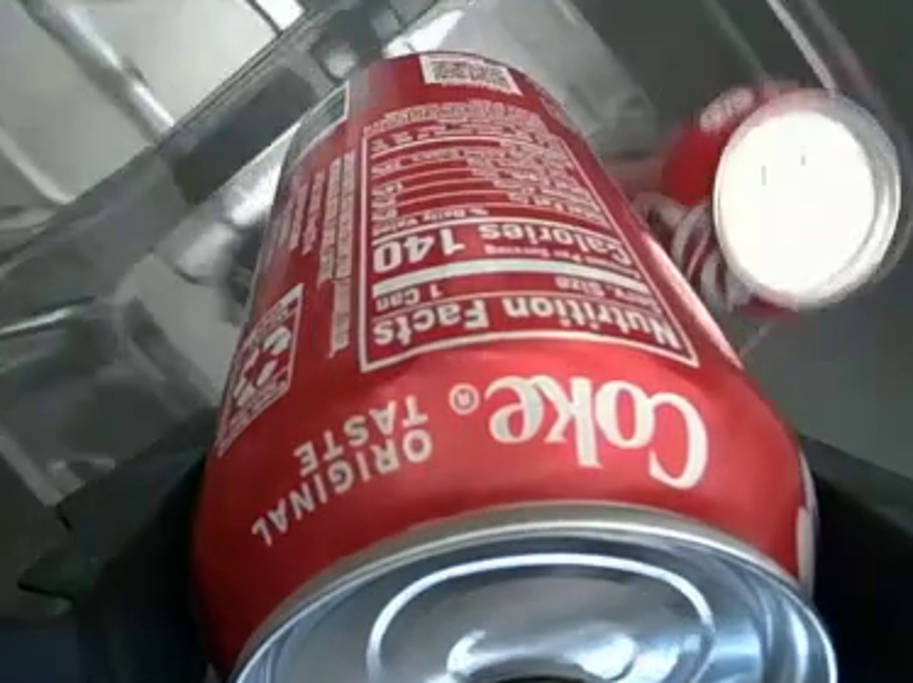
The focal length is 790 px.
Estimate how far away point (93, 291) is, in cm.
31.7
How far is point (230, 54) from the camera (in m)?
0.31
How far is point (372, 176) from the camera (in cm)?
10.1
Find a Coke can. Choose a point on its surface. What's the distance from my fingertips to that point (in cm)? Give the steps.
Where the fingertips would meet: pixel (483, 434), depth ≈ 10.9 cm
Coke can: pixel (775, 208), depth ≈ 20.9 cm
Forward = object depth - fingertip depth = 20.9 - 10.9 = 10.0 cm
Right of the fingertips ≈ 8.7 cm
Down from the fingertips ≈ -4.3 cm
Total distance = sqrt(forward^2 + right^2 + down^2) = sqrt(10.0^2 + 8.7^2 + (-4.3)^2) = 13.9 cm
